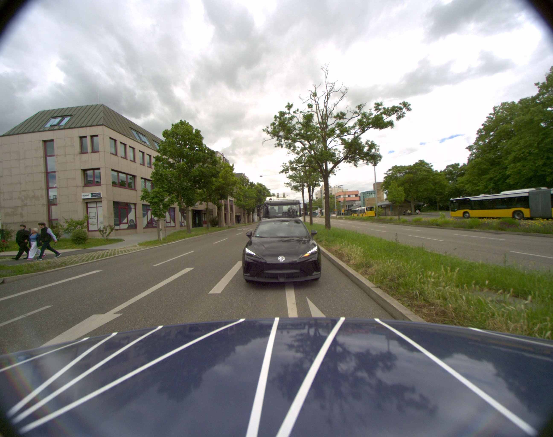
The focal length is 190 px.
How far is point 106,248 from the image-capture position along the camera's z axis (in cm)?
1356

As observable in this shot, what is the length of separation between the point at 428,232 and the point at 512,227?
168 inches

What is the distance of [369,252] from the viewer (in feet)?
22.4

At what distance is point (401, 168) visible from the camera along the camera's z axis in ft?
148

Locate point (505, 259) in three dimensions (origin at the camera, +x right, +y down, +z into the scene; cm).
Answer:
(760, 128, 648)

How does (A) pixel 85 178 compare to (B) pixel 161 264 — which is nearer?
(B) pixel 161 264

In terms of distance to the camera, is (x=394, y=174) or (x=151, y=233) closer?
(x=151, y=233)

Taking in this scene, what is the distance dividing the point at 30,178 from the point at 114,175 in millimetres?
7073

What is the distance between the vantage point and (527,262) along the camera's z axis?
6042mm

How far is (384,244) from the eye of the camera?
8.77 metres

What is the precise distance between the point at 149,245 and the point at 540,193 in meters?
33.7

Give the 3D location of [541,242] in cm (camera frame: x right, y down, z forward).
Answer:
(1318, 109, 971)

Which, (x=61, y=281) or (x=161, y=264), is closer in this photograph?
(x=61, y=281)

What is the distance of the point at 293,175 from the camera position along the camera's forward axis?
26.7 metres

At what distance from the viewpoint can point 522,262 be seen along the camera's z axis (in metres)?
5.98

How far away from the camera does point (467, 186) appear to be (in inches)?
1113

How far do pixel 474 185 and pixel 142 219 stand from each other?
44.6 metres

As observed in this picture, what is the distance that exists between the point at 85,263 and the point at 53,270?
1.07 metres

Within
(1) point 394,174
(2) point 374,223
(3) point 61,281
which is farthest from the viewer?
(1) point 394,174

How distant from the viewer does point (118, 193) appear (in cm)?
2050

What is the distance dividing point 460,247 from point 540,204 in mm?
18870

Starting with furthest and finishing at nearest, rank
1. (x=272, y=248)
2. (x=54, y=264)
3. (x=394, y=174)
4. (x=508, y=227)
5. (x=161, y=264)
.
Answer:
1. (x=394, y=174)
2. (x=508, y=227)
3. (x=54, y=264)
4. (x=161, y=264)
5. (x=272, y=248)

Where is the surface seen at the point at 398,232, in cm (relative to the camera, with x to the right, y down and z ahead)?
(1026, 98, 1652)
